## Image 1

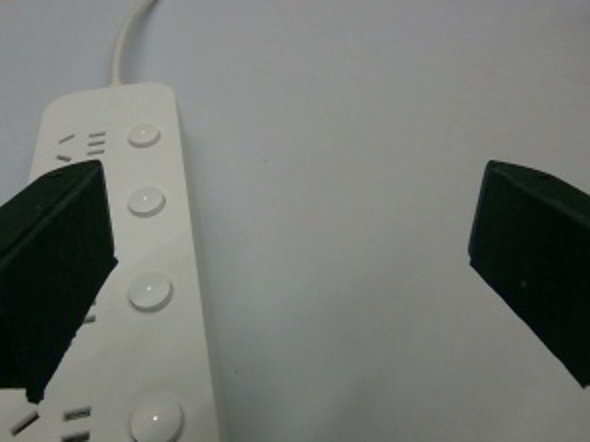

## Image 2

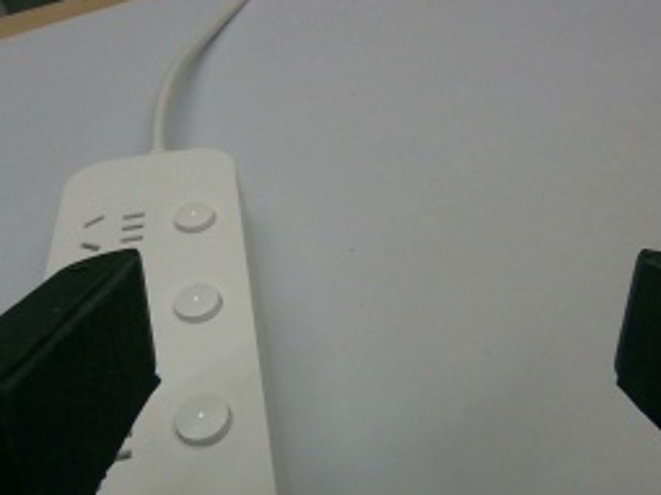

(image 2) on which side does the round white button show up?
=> Left.
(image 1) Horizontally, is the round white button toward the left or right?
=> Left.
